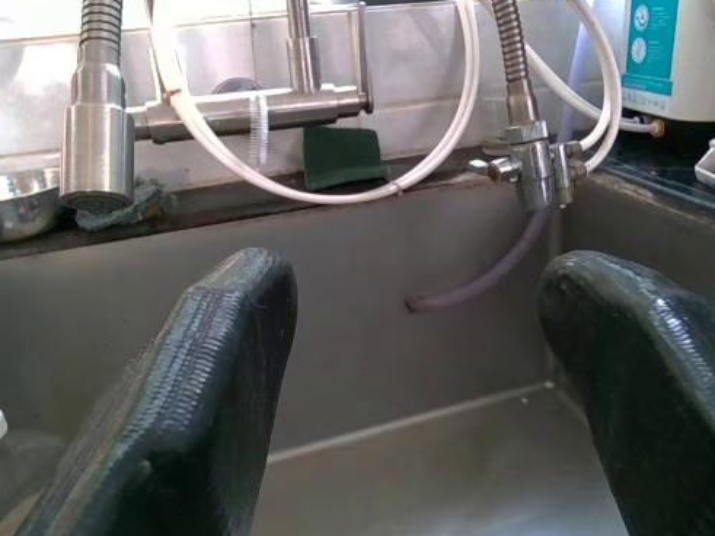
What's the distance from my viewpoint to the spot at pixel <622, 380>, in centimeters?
7.6 centimeters

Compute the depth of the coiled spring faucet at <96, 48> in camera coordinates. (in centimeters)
21.2 centimeters

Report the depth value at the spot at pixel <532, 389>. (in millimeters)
551 millimeters

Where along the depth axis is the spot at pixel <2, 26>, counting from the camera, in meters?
0.403 meters

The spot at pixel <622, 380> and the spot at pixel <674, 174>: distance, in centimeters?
38.0 centimeters

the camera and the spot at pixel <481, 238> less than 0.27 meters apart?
no

